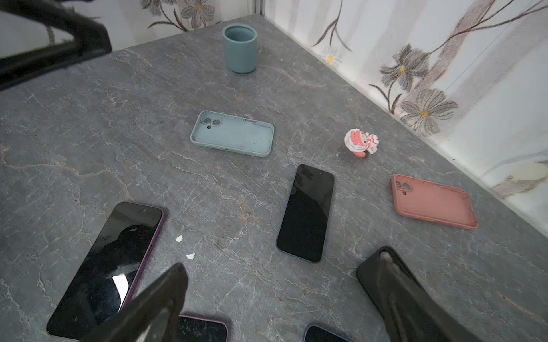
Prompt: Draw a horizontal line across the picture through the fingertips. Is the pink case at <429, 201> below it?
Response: No.

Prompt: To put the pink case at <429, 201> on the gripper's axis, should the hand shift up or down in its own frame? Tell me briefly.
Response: Move down.

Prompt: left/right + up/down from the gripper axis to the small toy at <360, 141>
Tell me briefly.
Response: Shift 0.155 m right and 0.043 m down.

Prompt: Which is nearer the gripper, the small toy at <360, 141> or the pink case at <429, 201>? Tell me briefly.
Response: Nearer: the small toy

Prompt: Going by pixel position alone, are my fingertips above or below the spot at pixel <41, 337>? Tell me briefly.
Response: In the image, the fingertips are above the spot at pixel <41, 337>.

